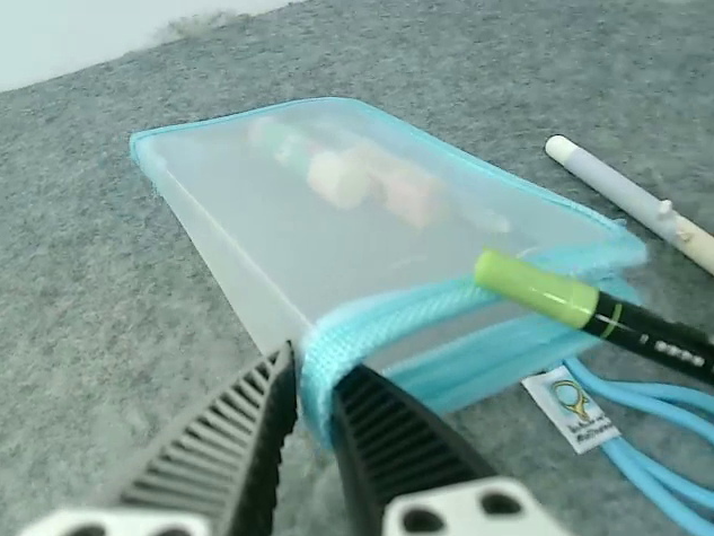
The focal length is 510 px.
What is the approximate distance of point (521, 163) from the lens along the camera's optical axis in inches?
10.62

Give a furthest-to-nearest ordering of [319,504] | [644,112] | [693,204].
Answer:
[644,112] > [693,204] > [319,504]

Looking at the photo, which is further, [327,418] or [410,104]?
[410,104]

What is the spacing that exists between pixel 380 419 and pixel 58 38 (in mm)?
399

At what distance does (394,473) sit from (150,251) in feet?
0.708

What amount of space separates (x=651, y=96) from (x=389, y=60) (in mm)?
163

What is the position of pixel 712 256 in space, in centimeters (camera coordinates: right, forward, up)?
(14.9, 21.4, 0.5)

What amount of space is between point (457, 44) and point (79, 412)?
31.5cm

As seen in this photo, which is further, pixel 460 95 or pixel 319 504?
pixel 460 95

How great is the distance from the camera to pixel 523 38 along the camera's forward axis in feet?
1.136

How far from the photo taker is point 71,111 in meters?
0.349

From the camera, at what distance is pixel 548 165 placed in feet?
0.876

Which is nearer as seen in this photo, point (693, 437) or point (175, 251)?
point (693, 437)

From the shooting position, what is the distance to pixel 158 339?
22.8cm

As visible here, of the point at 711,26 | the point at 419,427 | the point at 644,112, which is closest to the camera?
the point at 419,427

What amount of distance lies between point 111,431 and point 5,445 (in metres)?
0.044

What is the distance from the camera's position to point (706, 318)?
204 mm

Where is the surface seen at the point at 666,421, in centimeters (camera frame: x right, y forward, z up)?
(11.1, 18.2, -5.5)

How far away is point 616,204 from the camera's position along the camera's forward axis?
24.5cm

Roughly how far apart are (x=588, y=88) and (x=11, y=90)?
39.7 centimetres

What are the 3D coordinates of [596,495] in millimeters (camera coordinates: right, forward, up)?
(80, 170, -76)

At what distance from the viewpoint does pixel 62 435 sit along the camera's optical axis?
0.205 m

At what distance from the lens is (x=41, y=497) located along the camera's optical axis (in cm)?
19.0
